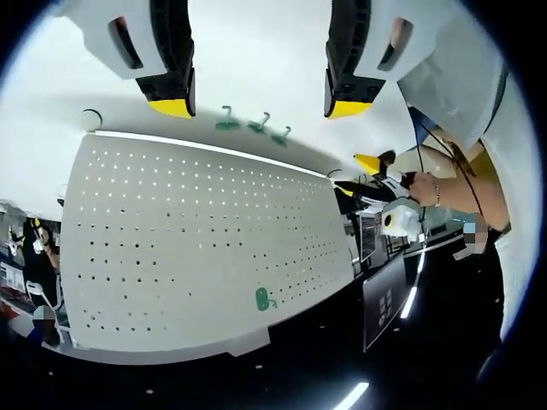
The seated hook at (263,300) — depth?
30 centimetres

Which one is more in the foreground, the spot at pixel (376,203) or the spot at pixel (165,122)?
the spot at pixel (165,122)

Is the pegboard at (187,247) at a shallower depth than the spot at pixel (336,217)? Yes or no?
yes

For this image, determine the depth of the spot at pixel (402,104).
27 centimetres

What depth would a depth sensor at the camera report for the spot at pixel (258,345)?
231 centimetres

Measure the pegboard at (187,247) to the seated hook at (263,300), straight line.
17 centimetres

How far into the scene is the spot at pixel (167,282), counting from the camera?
22 centimetres

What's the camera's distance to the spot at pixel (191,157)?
32 centimetres

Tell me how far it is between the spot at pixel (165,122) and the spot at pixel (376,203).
45 centimetres

